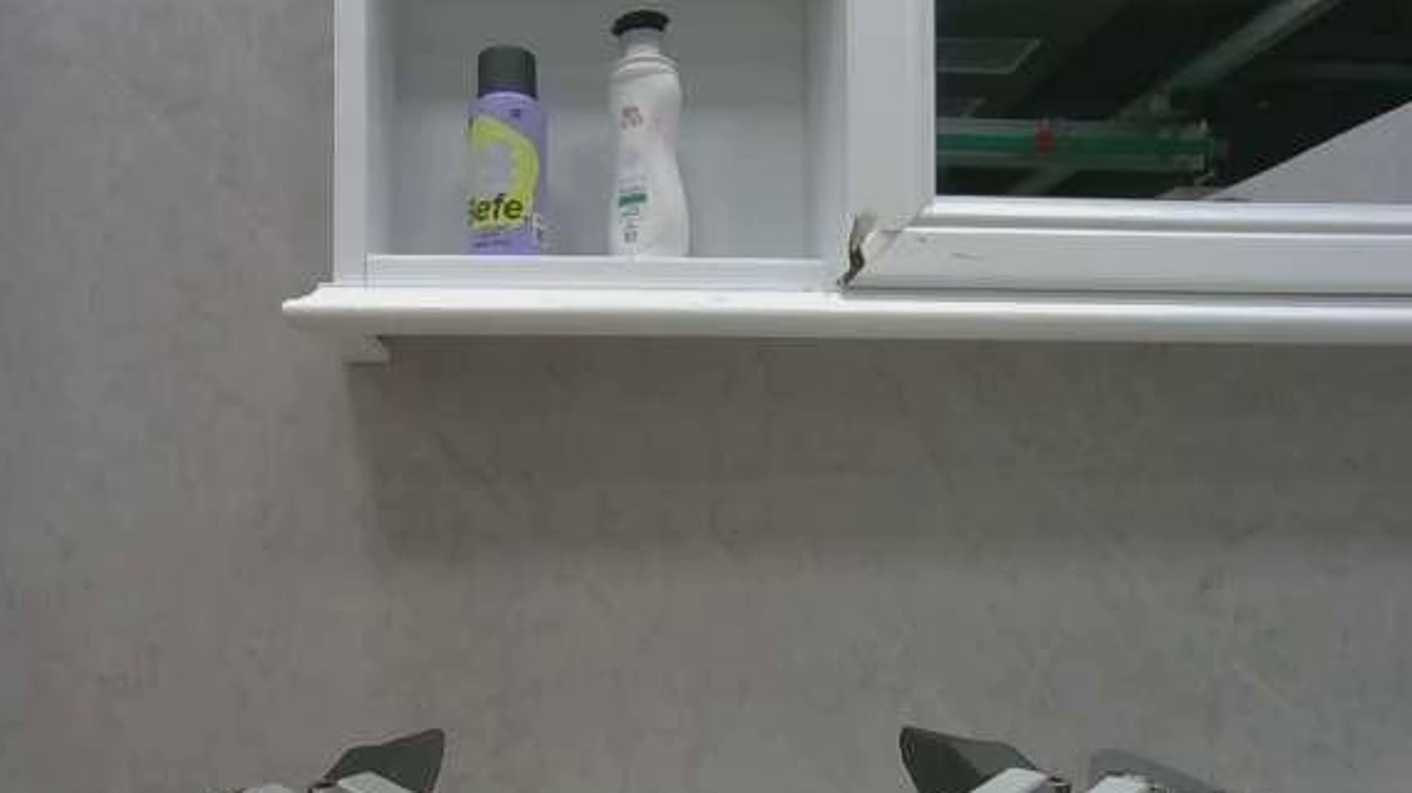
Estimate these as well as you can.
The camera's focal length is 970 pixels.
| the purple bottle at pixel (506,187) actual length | 0.117 meters. |
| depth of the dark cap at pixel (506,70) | 0.538 meters. |
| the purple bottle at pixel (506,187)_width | 0.042 meters. |
